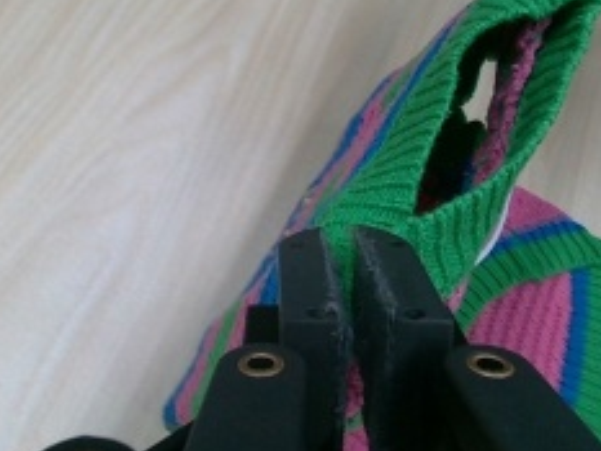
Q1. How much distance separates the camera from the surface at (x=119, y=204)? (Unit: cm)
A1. 23 cm

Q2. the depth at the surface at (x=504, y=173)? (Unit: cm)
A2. 14 cm

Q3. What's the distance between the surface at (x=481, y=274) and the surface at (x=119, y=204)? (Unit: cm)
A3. 15 cm

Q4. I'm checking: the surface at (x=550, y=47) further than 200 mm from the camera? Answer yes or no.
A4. no

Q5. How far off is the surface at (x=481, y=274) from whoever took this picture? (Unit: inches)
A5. 9 in

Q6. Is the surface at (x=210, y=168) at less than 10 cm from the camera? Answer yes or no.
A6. no

